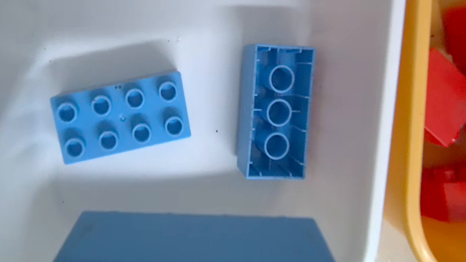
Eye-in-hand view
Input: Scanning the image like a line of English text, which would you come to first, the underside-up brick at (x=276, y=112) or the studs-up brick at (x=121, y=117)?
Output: the studs-up brick
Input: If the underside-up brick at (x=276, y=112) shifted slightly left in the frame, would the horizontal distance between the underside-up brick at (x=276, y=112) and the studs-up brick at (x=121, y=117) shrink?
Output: yes
